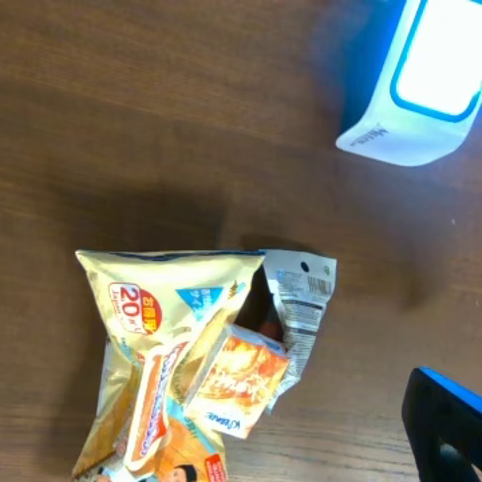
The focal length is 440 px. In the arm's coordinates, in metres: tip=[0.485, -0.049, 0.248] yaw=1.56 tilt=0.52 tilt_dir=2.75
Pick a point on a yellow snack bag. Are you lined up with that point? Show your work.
Yellow snack bag: at (170, 295)
Going straight down, the gripper lands at: (132, 302)
Error right in the picture: about 0.026 m
Error up in the picture: about 0.004 m
Picture right, in the arm's axes = (cos(yaw), sin(yaw)) = (cos(1.56), sin(1.56)) = (0.011, 1.000)
Picture up, in the arm's axes = (-sin(yaw), cos(yaw)) = (-1.000, 0.011)
Move = error right * picture right + error up * picture up = 0.026 * (0.011, 1.000) + 0.004 * (-1.000, 0.011) = (-0.004, 0.026) m
Goal = tip + move = (0.485, -0.049) + (-0.004, 0.026) = (0.481, -0.023) m
Distance to move = sqrt((-0.004)^2 + 0.026^2) = 0.026 m
Lined up (within 0.02 m)? 0.026 >= 0.02, so no
